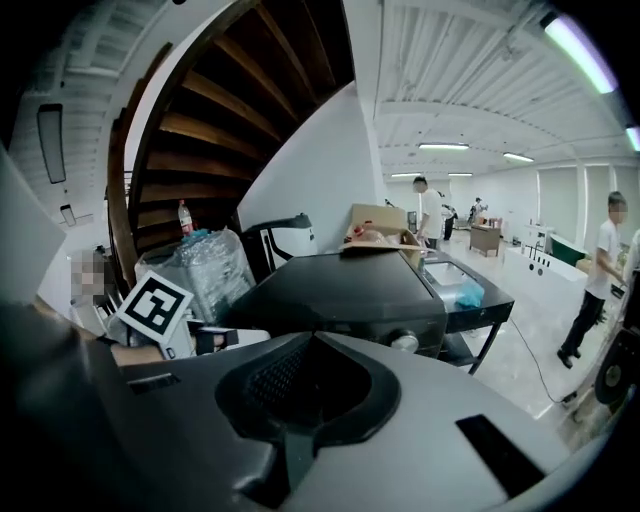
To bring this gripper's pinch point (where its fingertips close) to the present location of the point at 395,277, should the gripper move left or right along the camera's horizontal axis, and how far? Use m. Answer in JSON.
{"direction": "right", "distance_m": 0.251}

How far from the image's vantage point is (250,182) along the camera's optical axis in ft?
5.155

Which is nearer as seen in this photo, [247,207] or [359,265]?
[359,265]

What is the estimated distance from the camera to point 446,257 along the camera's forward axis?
3.920 feet

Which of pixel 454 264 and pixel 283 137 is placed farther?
pixel 283 137

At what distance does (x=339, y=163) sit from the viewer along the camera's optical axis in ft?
4.630

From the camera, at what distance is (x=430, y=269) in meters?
1.077

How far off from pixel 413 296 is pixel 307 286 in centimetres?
31.5

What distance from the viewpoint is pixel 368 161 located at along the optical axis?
1370 mm

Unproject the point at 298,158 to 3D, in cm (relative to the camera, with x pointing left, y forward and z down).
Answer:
(20.2, 144.1, -103.8)

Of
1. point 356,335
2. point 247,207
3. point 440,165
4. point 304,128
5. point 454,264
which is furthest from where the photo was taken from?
point 440,165

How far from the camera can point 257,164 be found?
148.5cm

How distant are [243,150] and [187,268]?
117.0 centimetres

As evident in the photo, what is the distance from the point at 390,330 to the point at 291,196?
1.609 meters

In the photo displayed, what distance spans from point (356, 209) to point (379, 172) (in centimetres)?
72.7

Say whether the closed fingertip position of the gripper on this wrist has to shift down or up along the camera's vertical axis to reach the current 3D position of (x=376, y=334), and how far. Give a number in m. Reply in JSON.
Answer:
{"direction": "down", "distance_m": 0.112}

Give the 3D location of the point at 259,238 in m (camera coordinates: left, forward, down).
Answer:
(0.499, 1.248, -0.149)

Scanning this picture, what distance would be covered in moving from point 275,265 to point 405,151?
4.168m

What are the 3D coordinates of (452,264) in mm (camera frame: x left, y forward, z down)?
(-1183, 1064, 76)

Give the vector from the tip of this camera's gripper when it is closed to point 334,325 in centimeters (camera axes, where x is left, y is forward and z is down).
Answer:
(-4.3, 19.7, 9.6)

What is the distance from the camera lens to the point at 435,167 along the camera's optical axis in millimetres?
3699

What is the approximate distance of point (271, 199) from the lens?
5.378 ft

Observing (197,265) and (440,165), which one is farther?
(440,165)

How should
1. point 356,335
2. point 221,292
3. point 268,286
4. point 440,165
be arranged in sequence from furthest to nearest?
point 440,165 > point 221,292 > point 268,286 > point 356,335

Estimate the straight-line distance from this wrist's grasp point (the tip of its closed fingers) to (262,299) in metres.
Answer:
0.391

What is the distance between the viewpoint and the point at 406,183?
15.963 feet

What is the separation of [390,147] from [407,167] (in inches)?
57.37
